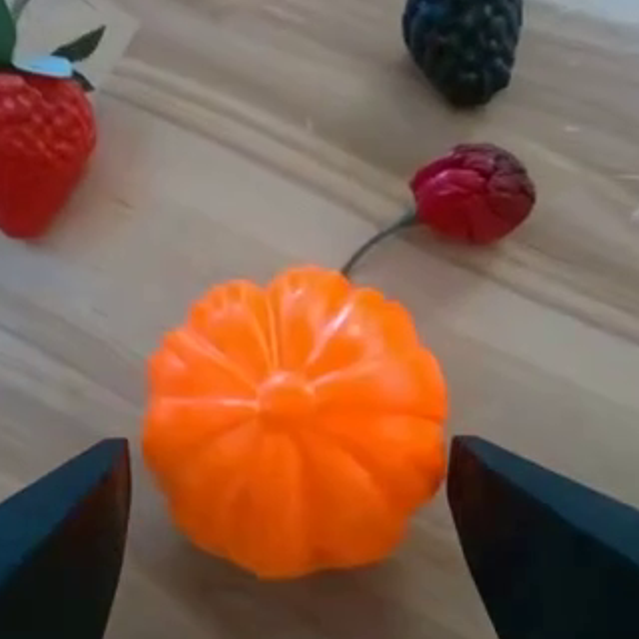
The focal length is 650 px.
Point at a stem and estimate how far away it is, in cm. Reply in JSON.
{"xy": [408, 220], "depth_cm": 13.5}
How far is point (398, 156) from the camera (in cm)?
14.0
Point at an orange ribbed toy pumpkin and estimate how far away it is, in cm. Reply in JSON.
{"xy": [296, 394], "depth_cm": 9.5}
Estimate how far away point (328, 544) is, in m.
0.095
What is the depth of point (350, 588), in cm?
12.4
